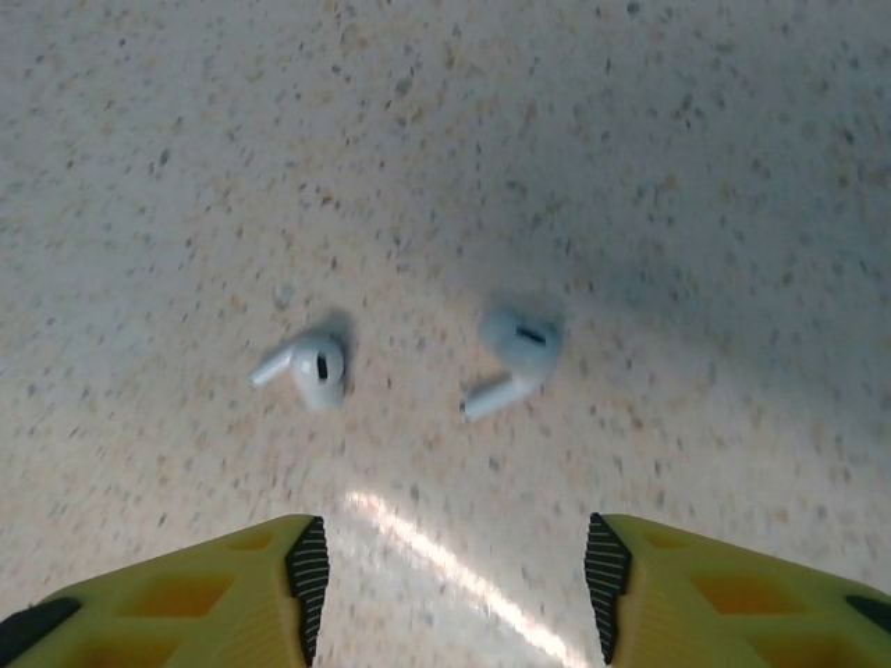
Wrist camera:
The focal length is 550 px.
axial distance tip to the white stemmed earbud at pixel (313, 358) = 3 in
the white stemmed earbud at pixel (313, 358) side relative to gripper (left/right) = left
